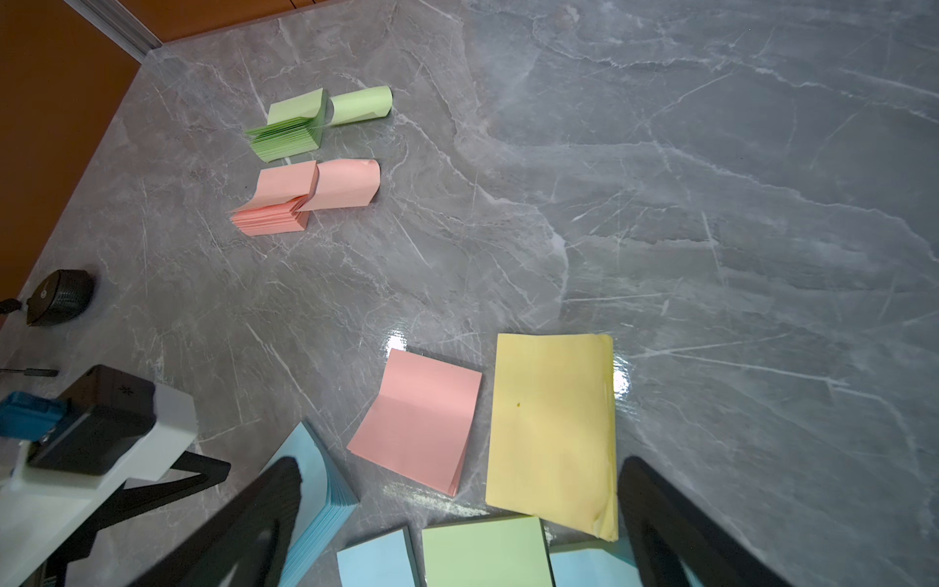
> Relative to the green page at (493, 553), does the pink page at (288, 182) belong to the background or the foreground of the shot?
the background
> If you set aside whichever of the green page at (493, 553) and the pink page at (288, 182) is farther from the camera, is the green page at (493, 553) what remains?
yes
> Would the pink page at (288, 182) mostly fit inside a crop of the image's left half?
yes
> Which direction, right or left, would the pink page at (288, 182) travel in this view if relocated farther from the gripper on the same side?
left
